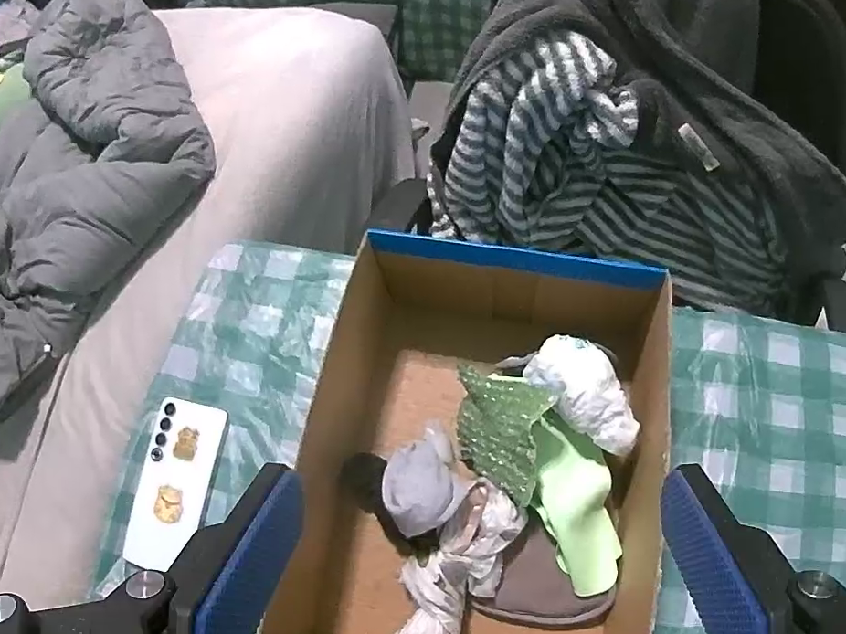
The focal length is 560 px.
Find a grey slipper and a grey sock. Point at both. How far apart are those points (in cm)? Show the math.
Grey slipper: pixel (547, 596), depth ≈ 36.5 cm
Grey sock: pixel (418, 489), depth ≈ 34.3 cm
Gap in the image plane ≈ 12.6 cm
Depth gap = 36.5 - 34.3 = 2.2 cm
Distance = √(gap in the image plane² + depth gap²) = √(12.6² + 2.2²) = 12.8 cm
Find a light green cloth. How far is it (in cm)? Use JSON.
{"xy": [579, 516], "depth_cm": 36.2}
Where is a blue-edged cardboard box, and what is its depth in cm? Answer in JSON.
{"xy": [337, 397], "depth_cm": 38.9}
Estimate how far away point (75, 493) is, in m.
0.67
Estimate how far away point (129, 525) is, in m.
0.40
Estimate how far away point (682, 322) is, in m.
0.48
